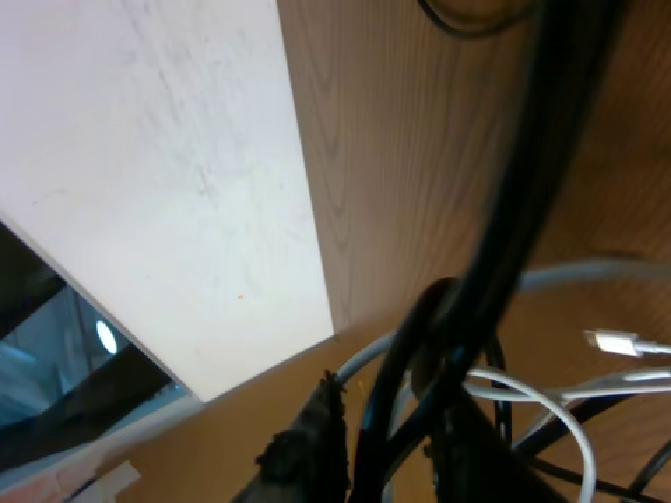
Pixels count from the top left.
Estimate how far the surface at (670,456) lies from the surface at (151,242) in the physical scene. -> approx. 628 mm
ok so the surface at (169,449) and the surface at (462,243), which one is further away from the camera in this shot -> the surface at (169,449)
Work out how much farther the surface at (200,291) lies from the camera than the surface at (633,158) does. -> approx. 624 mm
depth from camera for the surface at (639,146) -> approx. 168 mm
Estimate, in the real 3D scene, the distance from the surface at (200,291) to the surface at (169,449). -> approx. 481 mm
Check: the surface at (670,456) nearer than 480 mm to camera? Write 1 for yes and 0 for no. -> 1
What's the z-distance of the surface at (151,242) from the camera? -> approx. 661 mm
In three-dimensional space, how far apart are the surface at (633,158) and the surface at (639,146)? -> approx. 6 mm
